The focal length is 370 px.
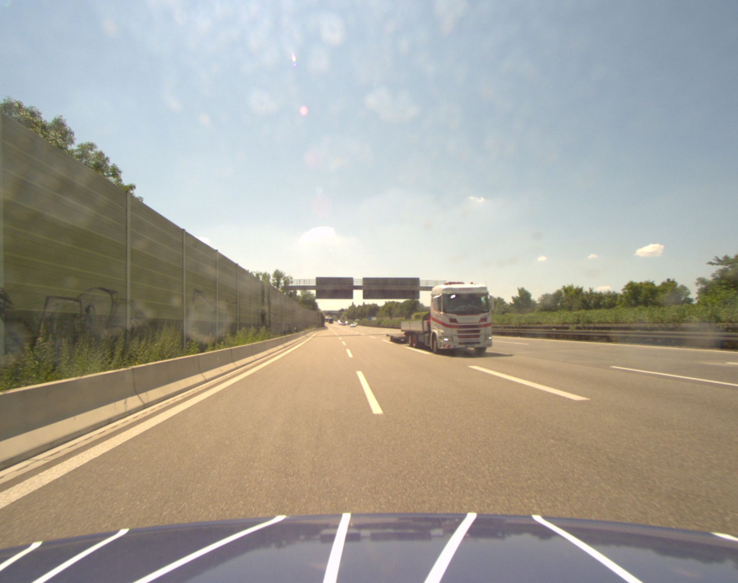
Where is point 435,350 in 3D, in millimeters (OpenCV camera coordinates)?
(3787, 3456, 21422)

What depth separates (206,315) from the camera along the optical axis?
1651 cm

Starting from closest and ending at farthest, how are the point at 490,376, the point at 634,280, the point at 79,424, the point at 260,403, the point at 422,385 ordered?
the point at 79,424, the point at 260,403, the point at 422,385, the point at 490,376, the point at 634,280

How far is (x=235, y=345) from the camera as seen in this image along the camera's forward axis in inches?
663

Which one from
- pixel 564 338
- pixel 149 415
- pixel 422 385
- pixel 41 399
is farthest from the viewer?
pixel 564 338

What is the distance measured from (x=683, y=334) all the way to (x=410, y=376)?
50.4ft

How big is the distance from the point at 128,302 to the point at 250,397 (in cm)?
490

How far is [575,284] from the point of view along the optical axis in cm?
6632

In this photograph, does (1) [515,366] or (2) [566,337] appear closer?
(1) [515,366]

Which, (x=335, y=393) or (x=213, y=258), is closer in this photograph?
(x=335, y=393)

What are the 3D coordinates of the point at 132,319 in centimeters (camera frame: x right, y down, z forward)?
(-694, 81, 1039)

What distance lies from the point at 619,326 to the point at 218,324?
75.2 feet

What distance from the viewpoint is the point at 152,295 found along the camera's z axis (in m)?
11.6

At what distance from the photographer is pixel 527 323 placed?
1314 inches

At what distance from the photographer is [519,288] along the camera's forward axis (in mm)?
78985

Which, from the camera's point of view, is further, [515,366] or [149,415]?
[515,366]

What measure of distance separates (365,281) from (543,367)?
48.5 meters

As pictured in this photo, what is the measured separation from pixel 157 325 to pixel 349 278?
160ft

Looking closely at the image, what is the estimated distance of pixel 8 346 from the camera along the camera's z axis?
6000 millimetres

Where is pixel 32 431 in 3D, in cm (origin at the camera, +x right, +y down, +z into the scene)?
(-447, 184, 448)

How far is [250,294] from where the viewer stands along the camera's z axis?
2531cm

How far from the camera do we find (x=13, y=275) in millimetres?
6543

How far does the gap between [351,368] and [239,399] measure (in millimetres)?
5994
